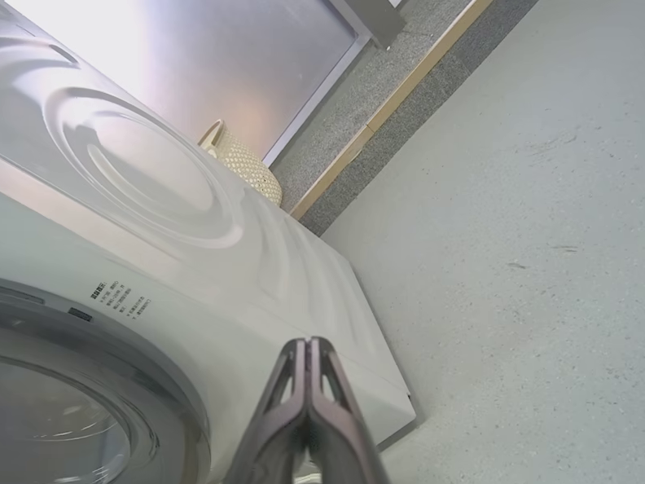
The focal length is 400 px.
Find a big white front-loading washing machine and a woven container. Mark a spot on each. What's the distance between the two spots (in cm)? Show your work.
Big white front-loading washing machine: pixel (59, 288), depth ≈ 37.5 cm
Woven container: pixel (221, 143), depth ≈ 101.8 cm
Gap across the image ≈ 37.1 cm
Depth gap = 101.8 - 37.5 = 64.3 cm
Straight-line distance = sqrt(gap across the image^2 + depth gap^2) = sqrt(37.1^2 + 64.3^2) = 74.2 cm
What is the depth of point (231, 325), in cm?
43.6
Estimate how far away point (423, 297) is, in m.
0.754
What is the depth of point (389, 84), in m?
1.018
